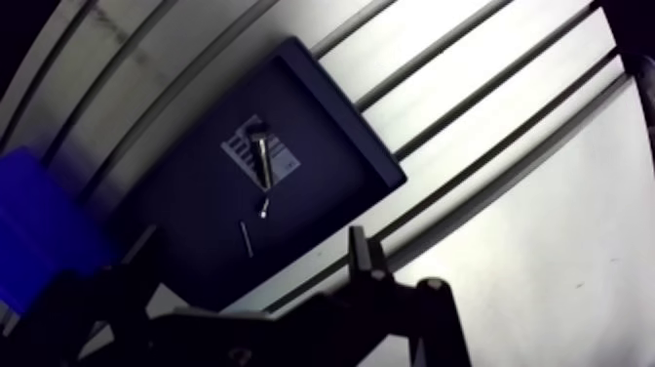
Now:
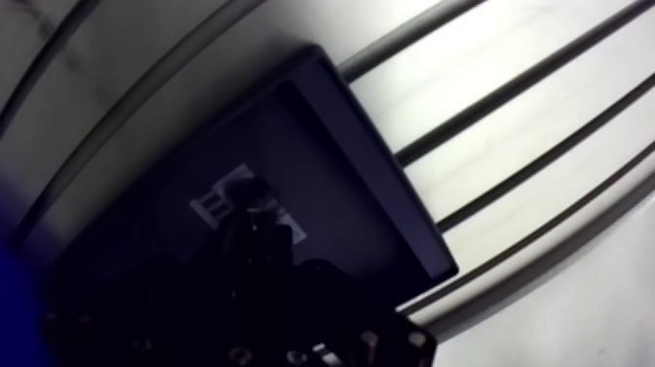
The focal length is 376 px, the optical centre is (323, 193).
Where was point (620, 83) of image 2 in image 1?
[522, 39]
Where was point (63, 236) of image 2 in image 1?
[126, 186]
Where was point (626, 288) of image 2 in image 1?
[581, 216]
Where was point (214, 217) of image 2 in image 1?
[237, 153]
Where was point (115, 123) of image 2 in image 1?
[169, 97]
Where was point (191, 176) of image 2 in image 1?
[222, 126]
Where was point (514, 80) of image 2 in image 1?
[432, 47]
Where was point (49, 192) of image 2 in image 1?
[115, 153]
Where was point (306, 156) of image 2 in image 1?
[295, 107]
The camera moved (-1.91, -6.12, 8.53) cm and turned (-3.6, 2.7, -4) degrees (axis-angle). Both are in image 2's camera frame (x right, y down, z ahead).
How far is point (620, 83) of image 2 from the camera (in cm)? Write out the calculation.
Same point in image 1: (522, 39)
Lens distortion: too large to triangulate
Depth by eye ~ 16.0 cm
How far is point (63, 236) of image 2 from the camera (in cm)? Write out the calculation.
Same point in image 1: (126, 186)
Lens distortion: too large to triangulate
Depth by eye ~ 18.6 cm
